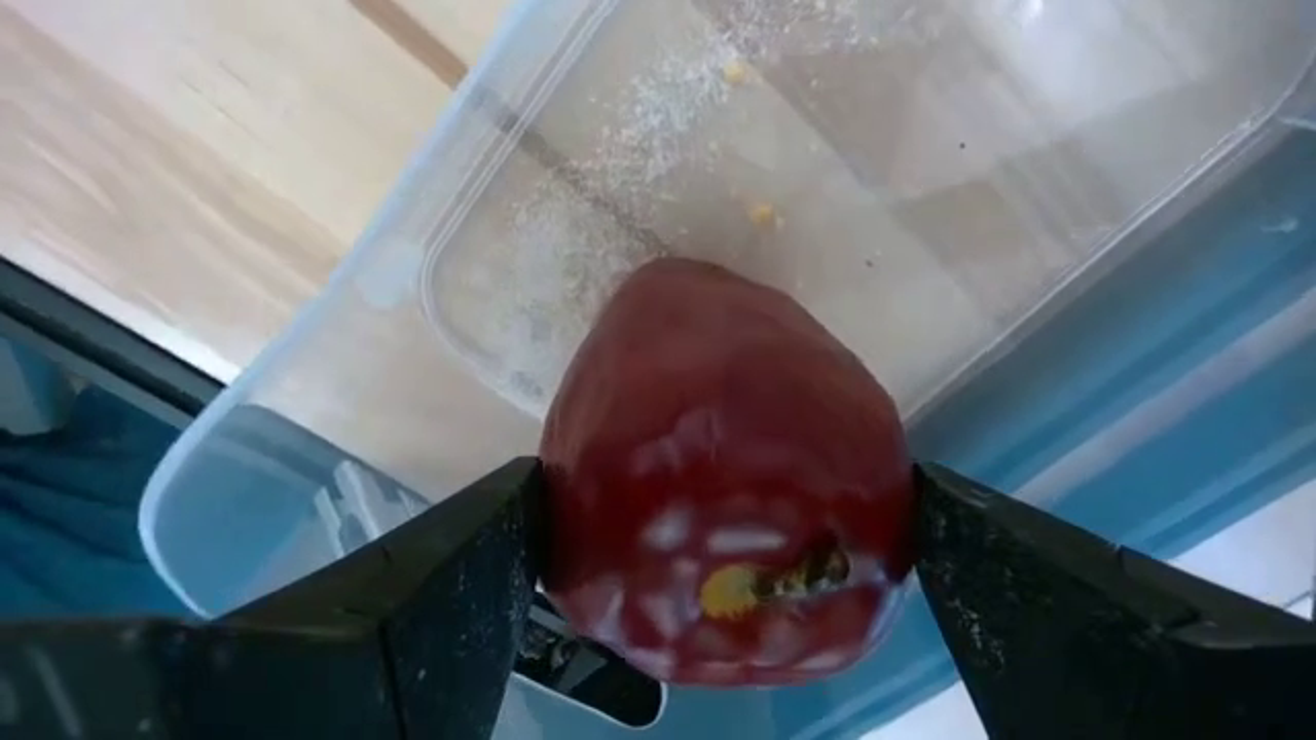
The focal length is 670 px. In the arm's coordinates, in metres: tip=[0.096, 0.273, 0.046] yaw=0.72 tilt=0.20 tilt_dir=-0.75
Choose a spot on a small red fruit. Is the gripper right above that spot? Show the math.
Small red fruit: at (724, 473)
Going straight down, the gripper lands at: (733, 488)
Offset right in the image ≈ -0.004 m
Offset up in the image ≈ 0.018 m
Image right, in the arm's axes = (cos(yaw), sin(yaw)) = (cos(0.72), sin(0.72)) = (0.752, 0.659)
Image up, in the arm's axes = (-sin(yaw), cos(yaw)) = (-0.659, 0.752)
Move = offset right · image right + offset up · image up = -0.004 · (0.752, 0.659) + 0.018 · (-0.659, 0.752) = (-0.015, 0.011) m
Goal = tip + move = (0.096, 0.273) + (-0.015, 0.011) = (0.081, 0.284) m
Length of the move = √((-0.015)² + 0.011²) = 0.019 m
Lined up (within 0.02 m)? 0.019 < 0.02, so yes
